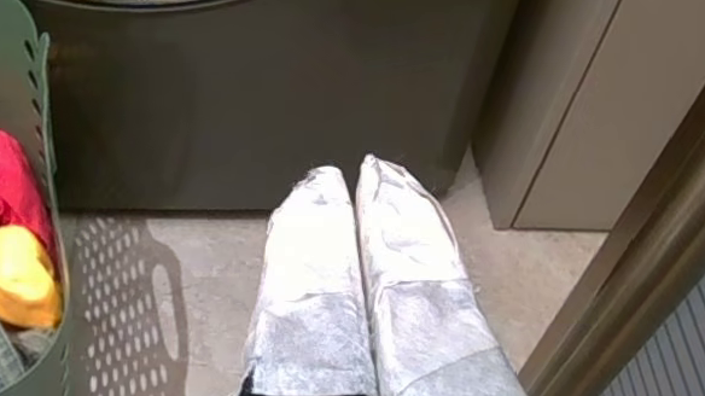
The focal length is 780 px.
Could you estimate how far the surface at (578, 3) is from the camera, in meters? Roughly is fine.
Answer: 0.68
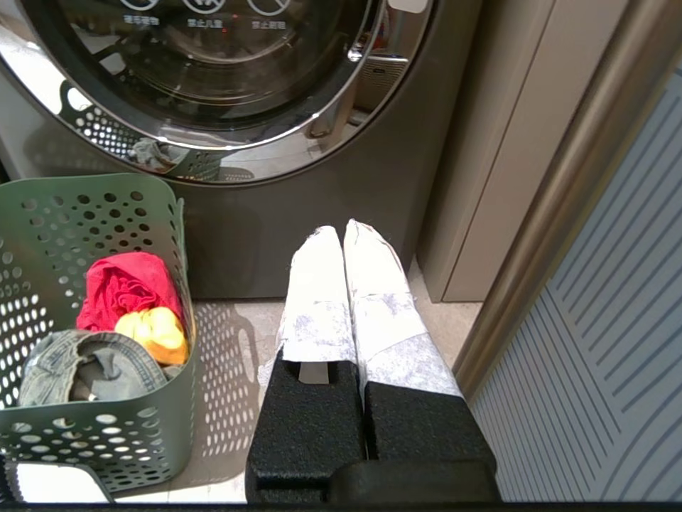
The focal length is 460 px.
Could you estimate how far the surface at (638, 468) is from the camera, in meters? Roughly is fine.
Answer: 0.31
